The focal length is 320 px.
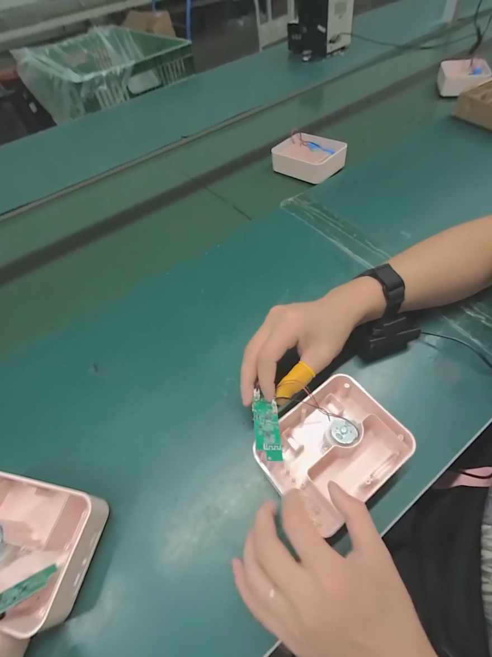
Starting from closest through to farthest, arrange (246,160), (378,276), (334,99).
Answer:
(378,276), (246,160), (334,99)

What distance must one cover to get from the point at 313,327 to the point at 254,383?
0.078 m

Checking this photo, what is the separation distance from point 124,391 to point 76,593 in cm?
25.9

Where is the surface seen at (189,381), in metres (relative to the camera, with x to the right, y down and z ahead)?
(-0.092, 0.086, 0.512)

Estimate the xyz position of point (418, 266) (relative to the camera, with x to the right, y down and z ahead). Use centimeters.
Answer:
(20.7, -7.4, 37.8)

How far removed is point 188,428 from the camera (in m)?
0.501

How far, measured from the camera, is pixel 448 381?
0.360 metres

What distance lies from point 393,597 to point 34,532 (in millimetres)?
319

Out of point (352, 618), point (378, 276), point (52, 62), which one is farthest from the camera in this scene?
point (52, 62)

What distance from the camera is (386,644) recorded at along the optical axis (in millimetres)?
202

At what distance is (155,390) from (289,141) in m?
0.560

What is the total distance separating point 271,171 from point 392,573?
2.191 ft

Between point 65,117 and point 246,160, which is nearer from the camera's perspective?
point 246,160

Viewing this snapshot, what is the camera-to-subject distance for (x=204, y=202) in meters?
0.612

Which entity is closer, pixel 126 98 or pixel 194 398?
pixel 194 398

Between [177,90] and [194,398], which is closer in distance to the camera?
[194,398]

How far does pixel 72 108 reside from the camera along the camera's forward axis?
3.690ft

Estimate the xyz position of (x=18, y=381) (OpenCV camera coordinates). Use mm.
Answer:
(-324, 75, 449)

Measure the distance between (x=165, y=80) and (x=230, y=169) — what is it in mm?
795

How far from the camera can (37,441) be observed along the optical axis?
43.9 centimetres

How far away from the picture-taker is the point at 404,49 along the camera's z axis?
1.027 meters

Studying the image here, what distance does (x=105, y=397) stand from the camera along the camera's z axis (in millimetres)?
486

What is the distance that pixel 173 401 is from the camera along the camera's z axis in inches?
19.84
